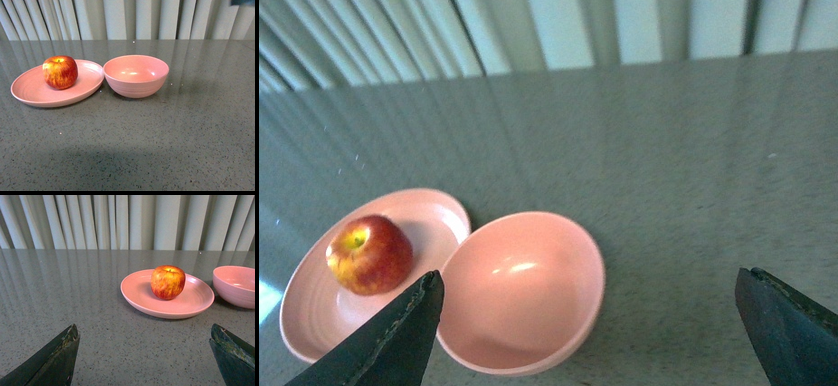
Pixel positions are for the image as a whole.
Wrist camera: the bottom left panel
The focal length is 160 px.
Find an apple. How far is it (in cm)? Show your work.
Location: (167, 282)
Opposite edges: (150, 280), (184, 285)
Apparent span = sqrt((184 - 150)**2 + (285 - 280)**2) = 34 px
True span ~ 6.7 cm
Distance = focal length * true span / apparent span = 160 * 6.7 / 34 = 31.5 cm
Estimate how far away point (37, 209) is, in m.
0.648
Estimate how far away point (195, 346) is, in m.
0.235
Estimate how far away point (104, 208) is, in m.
0.630
